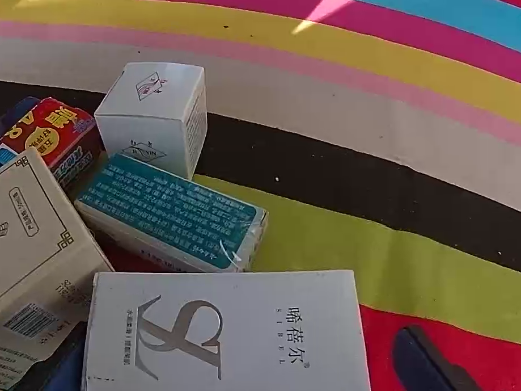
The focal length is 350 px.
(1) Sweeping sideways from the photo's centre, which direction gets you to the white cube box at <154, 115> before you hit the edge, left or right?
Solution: Left.
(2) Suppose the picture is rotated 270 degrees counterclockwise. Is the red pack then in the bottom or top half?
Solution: Top.
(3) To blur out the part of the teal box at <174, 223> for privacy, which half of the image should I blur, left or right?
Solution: Left.
